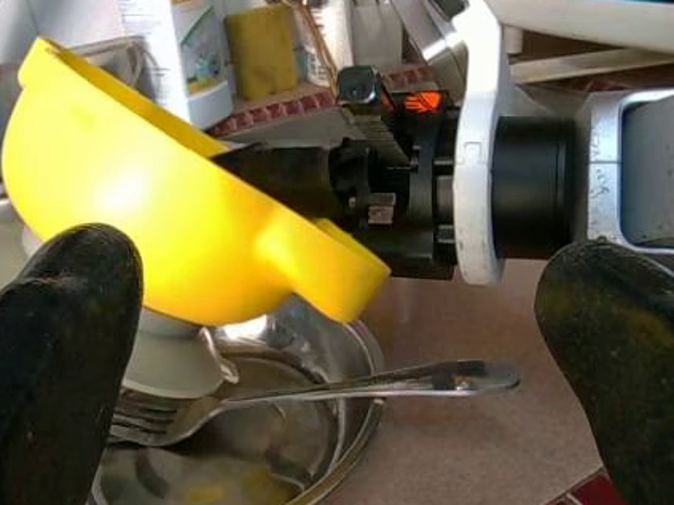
what depth is the steel plate located at 244,465 at
Options: 0.25 metres | 0.49 metres
Answer:
0.25 metres
what depth is point 625,176 at
Options: 0.19 metres | 0.09 metres
Answer:
0.19 metres
what depth is point 494,408 at
Options: 0.19 metres | 0.27 metres
Answer:
0.27 metres
what depth is point 615,344 at
Options: 0.16 metres | 0.08 metres | 0.04 metres
Answer:
0.08 metres
what depth is point 77,456 at
Options: 0.07 metres | 0.05 metres
Answer:
0.07 metres
what depth is point 123,242 at
Options: 0.05 metres | 0.10 metres
Answer:
0.10 metres
I want to know how far point 368,75 is from the camera.
Options: 0.11 metres | 0.18 metres
Answer:
0.18 metres
Tell me the distance from the viewpoint to point 48,223.
Options: 1.99 metres | 0.43 metres | 0.92 metres | 0.20 metres
Answer:
0.20 metres
